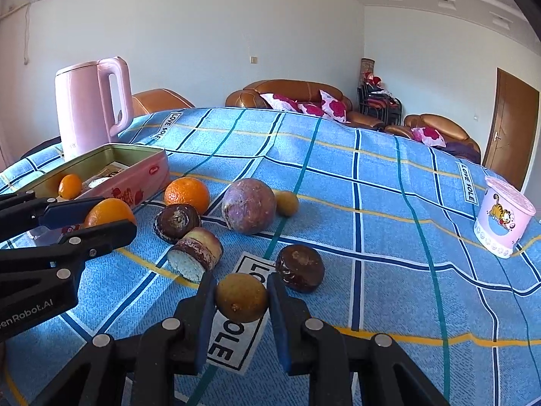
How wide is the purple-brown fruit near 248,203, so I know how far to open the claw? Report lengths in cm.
4.5 centimeters
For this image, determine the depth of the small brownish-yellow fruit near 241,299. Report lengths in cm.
10.0 centimeters
